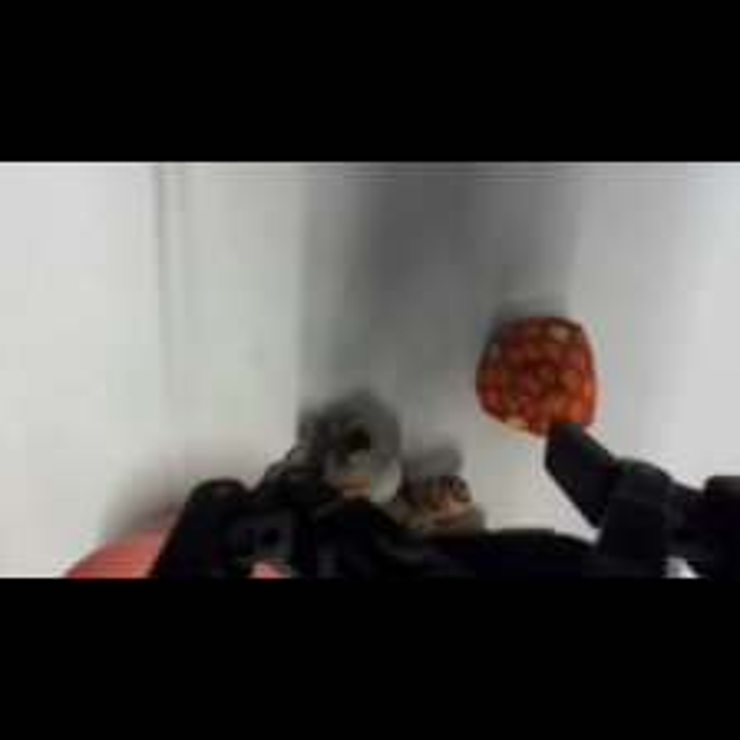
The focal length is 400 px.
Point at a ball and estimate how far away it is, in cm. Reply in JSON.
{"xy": [536, 374], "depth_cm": 21.9}
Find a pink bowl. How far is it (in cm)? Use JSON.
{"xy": [117, 559], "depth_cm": 25.7}
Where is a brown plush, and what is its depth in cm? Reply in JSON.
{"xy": [355, 450], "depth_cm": 22.7}
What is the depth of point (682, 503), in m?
0.108
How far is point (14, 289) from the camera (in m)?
0.253
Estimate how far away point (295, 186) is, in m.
0.239
